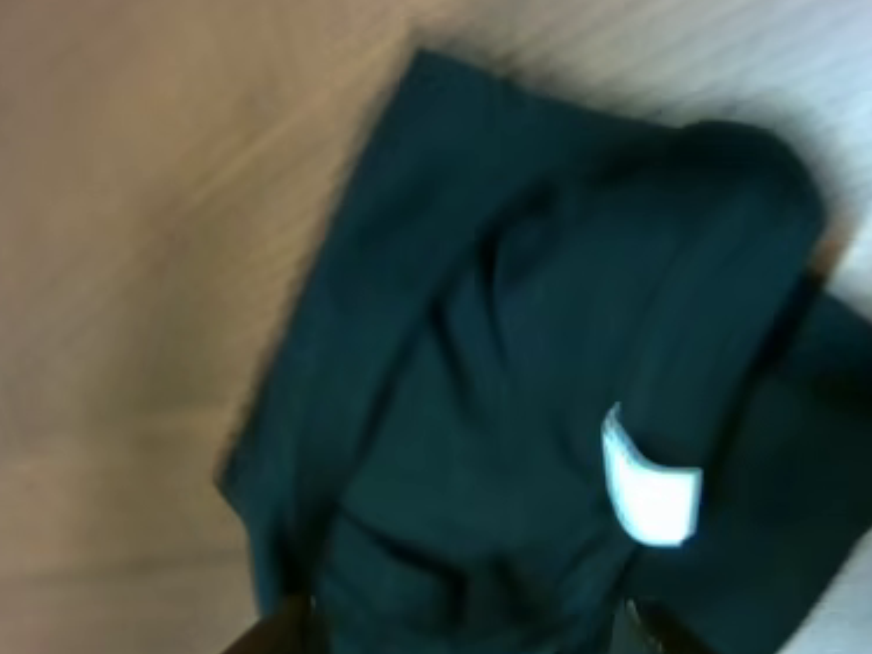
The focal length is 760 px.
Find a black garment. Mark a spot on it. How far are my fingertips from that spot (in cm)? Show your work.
Where the fingertips would meet: at (466, 636), depth ≈ 9.5 cm
Black garment: at (559, 276), depth ≈ 20.7 cm
Ahead = object depth - fingertip depth = 20.7 - 9.5 = 11.2 cm
Right of the fingertips ≈ 2.5 cm
Down from the fingertips ≈ -5.7 cm
Distance = sqrt(ahead^2 + right^2 + down^2) = sqrt(11.2^2 + 2.5^2 + (-5.7)^2) = 12.8 cm
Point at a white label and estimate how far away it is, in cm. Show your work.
Position in the image: (653, 491)
Opposite edges: (604, 454), (696, 527)
Apparent span = sqrt((696 - 604)^2 + (527 - 454)^2) = 117 px
Physical span ≈ 3.3 cm
Distance from the camera = focal length * physical span / apparent span = 760 * 3.3 / 117 = 21.4 cm
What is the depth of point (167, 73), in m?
0.350
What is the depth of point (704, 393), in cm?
19.7
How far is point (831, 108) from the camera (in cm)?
22.4
